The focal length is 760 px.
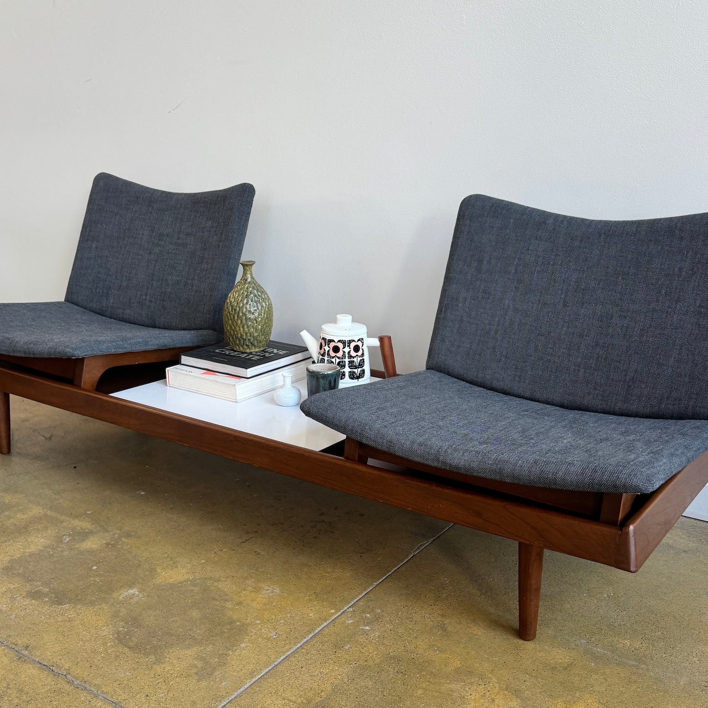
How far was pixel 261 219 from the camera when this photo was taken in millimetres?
2597

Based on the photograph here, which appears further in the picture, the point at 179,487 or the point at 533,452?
the point at 179,487

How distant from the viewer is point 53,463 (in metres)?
2.27

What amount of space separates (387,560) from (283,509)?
14.8 inches

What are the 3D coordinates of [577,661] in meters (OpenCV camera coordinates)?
(0.42, 0.57, 1.41)

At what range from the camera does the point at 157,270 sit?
2.49m

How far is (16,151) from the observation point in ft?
10.4

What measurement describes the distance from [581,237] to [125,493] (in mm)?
1382

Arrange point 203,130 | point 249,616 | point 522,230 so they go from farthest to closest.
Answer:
point 203,130 → point 522,230 → point 249,616

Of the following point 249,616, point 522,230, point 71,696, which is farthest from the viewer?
point 522,230

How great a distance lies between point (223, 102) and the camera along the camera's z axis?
2.58 metres

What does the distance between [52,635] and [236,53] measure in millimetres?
1878

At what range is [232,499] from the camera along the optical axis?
207 cm

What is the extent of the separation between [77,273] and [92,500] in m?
0.95

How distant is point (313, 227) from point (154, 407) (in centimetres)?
88

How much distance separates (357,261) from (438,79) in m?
0.58

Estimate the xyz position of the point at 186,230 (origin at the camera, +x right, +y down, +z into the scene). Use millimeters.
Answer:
(-542, -397, 2464)

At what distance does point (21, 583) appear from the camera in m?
1.61

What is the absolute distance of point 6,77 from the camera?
310 cm

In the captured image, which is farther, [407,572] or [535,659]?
[407,572]

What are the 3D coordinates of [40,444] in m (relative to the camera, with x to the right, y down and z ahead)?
(-1.01, 0.29, 2.42)

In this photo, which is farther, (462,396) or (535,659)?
(462,396)

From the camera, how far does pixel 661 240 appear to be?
1.75 meters
